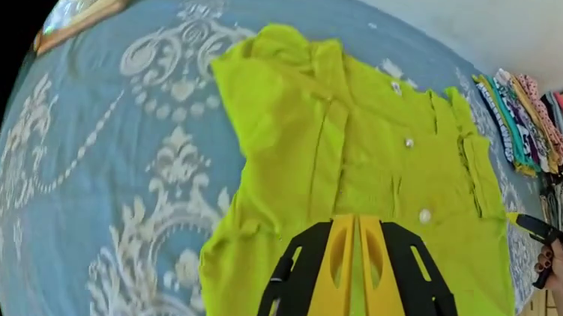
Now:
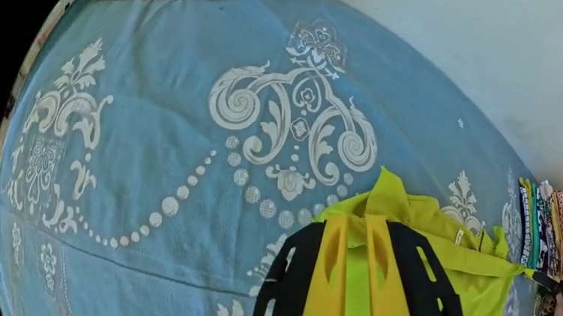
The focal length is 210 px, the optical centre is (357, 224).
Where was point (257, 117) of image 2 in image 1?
[153, 59]
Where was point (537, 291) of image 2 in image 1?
[540, 193]
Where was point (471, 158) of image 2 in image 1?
[395, 49]
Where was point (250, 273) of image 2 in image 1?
[148, 168]
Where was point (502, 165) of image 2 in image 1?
[443, 61]
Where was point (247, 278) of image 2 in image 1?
[146, 173]
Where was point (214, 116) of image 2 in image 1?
[123, 71]
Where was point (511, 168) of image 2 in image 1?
[458, 66]
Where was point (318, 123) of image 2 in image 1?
[206, 45]
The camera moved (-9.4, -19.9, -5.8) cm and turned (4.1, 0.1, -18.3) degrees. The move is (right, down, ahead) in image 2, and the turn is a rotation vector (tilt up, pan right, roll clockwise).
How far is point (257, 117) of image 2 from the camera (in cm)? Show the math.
Match in image 1: (153, 59)
Lens distortion: too large to triangulate
Estimated depth ≈ 25.2 cm
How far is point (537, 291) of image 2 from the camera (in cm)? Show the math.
Match in image 1: (540, 193)
Lens distortion: too large to triangulate
Estimated depth ≈ 103.9 cm
